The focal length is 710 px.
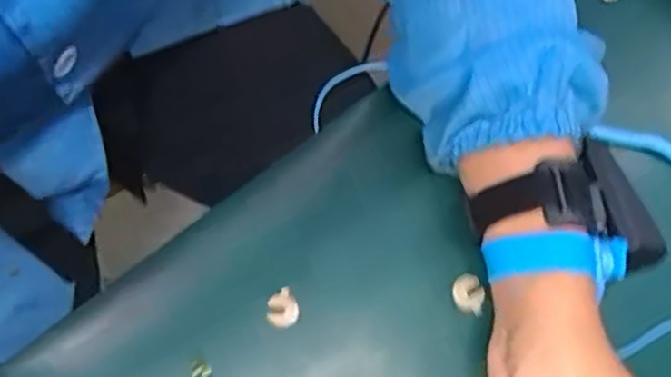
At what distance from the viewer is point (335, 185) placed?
432mm

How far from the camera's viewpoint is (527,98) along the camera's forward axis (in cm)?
34.9

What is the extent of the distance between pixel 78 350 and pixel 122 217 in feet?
1.55

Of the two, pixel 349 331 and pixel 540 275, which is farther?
pixel 349 331

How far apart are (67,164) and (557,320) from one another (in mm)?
381

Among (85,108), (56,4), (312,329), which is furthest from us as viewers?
(85,108)

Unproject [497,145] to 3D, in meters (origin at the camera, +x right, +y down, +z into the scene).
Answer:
(0.084, -0.022, 0.364)

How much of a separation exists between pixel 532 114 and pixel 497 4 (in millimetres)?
65

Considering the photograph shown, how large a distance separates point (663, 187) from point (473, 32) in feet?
0.55

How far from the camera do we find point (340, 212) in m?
0.43

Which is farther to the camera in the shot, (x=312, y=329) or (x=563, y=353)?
(x=312, y=329)

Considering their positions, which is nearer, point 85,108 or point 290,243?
point 290,243

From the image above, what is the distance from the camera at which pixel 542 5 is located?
0.36 meters

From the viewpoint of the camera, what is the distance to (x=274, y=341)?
1.329ft

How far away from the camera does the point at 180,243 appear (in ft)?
1.44

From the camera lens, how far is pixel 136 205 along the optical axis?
86.1 centimetres

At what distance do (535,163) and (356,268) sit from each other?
0.415ft

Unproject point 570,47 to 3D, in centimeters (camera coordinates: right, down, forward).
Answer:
(11.8, -7.1, 35.2)

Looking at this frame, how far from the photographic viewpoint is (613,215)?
14.55 inches

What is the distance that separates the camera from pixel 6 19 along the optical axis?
0.33 metres

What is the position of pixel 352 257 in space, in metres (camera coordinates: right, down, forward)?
(0.010, 0.041, 0.422)

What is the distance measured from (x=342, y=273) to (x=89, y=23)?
0.650 feet

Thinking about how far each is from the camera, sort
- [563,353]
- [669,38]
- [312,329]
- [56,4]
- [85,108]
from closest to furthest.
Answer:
[563,353] < [56,4] < [312,329] < [669,38] < [85,108]
